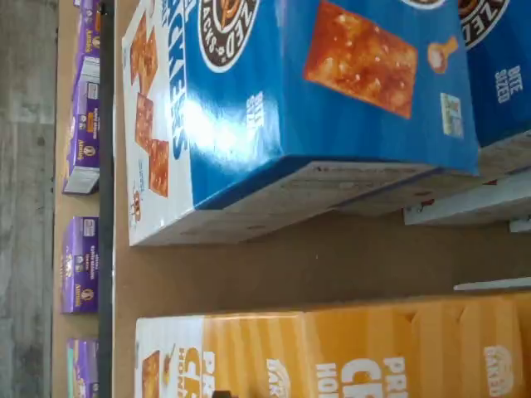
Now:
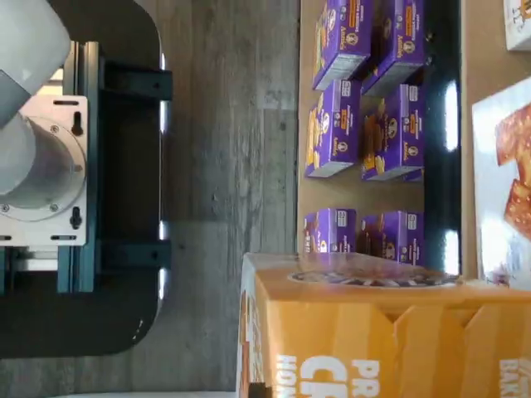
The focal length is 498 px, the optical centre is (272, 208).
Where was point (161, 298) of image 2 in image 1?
out of view
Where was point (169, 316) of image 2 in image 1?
out of view
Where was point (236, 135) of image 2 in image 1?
out of view
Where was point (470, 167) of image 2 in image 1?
[121, 102]
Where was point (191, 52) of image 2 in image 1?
out of view
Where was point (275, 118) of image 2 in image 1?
[32, 132]
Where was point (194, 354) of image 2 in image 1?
out of view
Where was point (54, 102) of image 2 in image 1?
out of view
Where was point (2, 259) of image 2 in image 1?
out of view
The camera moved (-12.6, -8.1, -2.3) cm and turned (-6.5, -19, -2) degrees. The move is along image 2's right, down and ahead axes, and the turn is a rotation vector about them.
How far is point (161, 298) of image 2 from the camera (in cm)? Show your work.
Match in image 1: out of view, so can't triangulate
Depth ≈ 72.4 cm
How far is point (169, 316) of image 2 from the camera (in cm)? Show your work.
Match in image 1: out of view, so can't triangulate
Depth ≈ 102.3 cm
